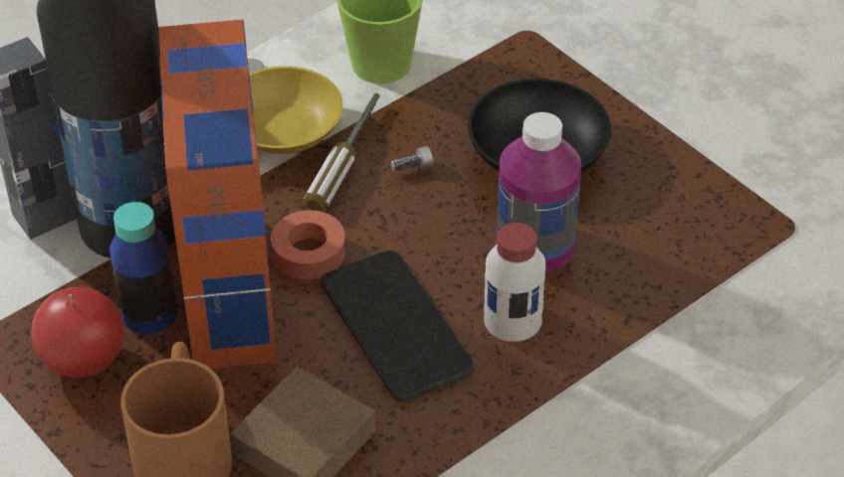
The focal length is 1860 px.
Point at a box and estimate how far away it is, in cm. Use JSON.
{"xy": [303, 428], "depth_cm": 137.2}
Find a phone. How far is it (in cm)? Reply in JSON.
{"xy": [397, 325], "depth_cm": 146.6}
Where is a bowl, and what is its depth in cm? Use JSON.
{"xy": [531, 96], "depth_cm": 163.6}
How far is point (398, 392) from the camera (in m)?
1.419
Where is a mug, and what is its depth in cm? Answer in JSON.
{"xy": [174, 410], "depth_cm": 138.9}
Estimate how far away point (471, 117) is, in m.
1.598
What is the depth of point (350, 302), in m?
1.482
